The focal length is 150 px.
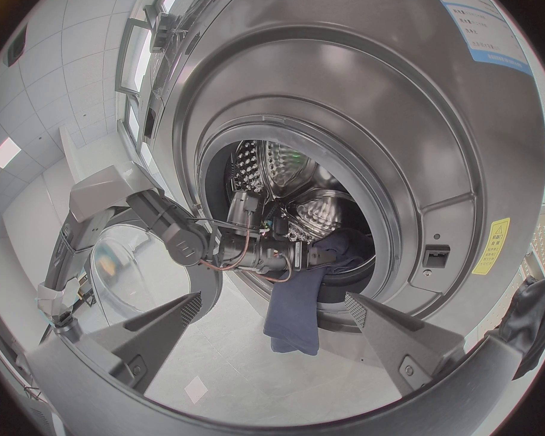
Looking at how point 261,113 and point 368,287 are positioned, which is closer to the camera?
point 261,113

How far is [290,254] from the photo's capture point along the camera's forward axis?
0.262 metres

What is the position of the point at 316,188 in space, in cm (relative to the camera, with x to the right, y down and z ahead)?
(13.8, -9.1, 46.7)

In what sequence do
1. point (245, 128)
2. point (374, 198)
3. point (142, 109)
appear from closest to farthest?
point (374, 198), point (245, 128), point (142, 109)

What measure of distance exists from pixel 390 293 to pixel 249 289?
37.3 centimetres

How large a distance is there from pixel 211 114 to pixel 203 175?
0.100 meters

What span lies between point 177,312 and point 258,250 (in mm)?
173

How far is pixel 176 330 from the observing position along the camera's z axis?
0.064 meters

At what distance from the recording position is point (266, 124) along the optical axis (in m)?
0.120

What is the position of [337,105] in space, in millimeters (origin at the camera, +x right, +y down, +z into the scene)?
(44, -75, 85)

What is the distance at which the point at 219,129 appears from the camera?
0.514 ft

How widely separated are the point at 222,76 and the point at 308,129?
0.336 ft

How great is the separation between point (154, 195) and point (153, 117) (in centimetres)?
17.9

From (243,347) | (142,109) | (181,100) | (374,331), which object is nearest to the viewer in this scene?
(374,331)

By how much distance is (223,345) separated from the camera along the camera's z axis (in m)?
0.533

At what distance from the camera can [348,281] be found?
0.244 metres

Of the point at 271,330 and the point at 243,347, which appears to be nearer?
the point at 271,330

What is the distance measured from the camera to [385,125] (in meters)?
0.075

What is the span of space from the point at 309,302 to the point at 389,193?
233 millimetres

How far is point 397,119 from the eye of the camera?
2.64 inches

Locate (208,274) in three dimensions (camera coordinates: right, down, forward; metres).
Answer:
(-0.159, 0.141, 0.358)

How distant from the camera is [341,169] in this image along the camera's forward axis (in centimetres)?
10.7

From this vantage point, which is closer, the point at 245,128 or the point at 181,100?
the point at 245,128
